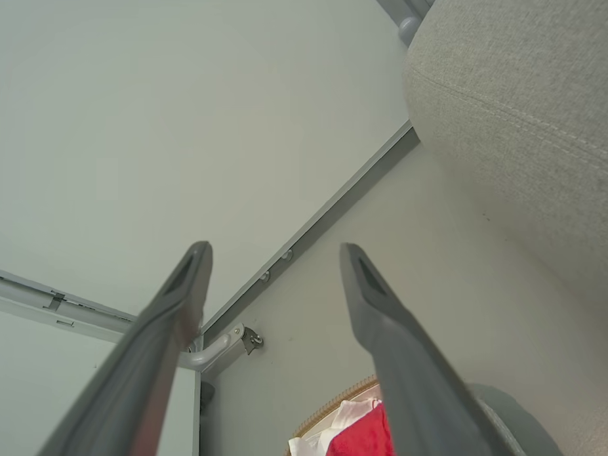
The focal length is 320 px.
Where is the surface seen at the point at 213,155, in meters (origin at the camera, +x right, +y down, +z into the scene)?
(-0.182, -0.148, 0.634)

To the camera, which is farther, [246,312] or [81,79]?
[246,312]

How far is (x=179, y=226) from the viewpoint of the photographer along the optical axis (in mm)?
711

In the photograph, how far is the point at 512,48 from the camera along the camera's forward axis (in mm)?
237

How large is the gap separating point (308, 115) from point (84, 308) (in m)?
0.716

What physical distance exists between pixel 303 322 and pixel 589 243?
60.9 cm

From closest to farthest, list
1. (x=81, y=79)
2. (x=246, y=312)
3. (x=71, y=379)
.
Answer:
1. (x=81, y=79)
2. (x=71, y=379)
3. (x=246, y=312)

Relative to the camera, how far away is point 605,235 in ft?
0.638

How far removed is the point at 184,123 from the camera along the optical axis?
589mm

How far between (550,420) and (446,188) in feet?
1.266

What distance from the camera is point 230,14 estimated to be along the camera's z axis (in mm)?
509

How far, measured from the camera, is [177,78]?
545 mm

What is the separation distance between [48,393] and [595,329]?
2.803ft

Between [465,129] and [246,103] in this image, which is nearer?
[465,129]

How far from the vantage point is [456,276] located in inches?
21.25

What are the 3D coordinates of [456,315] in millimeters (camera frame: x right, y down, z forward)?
(227, 130, 511)

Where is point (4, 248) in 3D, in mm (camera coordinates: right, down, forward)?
(-674, 48, 638)

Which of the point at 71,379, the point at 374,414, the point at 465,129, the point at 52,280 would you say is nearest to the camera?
the point at 465,129

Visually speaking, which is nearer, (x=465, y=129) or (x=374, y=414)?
(x=465, y=129)

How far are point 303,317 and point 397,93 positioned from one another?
0.515m

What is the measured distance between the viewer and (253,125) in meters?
0.618

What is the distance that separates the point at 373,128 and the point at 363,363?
447 millimetres

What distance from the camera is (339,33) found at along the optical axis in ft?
1.817
